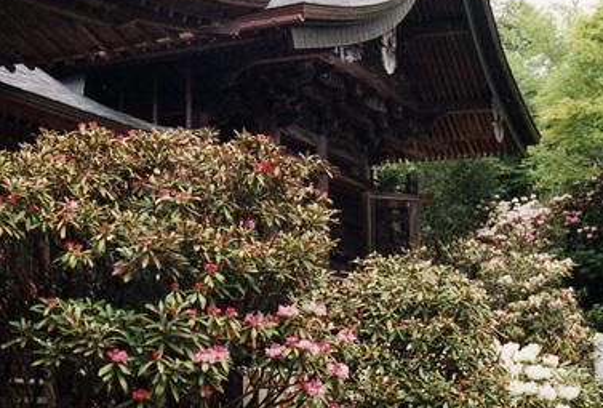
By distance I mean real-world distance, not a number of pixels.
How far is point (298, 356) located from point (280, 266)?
417 mm

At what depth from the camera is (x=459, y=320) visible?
23.3 feet

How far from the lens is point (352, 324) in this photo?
258 inches

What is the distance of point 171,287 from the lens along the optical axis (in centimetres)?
543

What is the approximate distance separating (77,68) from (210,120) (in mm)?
1278

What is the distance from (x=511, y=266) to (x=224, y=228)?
1052 centimetres

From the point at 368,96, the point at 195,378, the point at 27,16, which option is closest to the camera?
the point at 195,378

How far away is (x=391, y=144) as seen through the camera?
14778 mm

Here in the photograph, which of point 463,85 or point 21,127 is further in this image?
point 463,85

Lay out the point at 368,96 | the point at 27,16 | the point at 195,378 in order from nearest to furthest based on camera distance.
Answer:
the point at 195,378 → the point at 27,16 → the point at 368,96

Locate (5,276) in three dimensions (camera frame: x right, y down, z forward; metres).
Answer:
(-1.38, 0.34, 5.50)

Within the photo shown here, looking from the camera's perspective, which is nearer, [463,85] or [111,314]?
[111,314]

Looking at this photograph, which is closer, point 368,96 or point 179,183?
point 179,183

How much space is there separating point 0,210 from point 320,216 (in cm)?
162

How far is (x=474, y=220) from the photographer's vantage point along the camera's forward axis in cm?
2715

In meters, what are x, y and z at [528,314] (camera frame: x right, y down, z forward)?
(2.77, 1.35, 14.80)

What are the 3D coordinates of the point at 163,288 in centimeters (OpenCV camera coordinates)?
(-64, 39, 550)

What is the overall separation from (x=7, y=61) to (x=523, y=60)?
32124mm

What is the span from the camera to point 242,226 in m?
5.69

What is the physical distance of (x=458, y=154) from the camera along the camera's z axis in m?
16.1

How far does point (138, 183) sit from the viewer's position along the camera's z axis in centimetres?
579

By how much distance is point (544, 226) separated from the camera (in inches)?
935

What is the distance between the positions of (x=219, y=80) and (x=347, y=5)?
4.21 ft
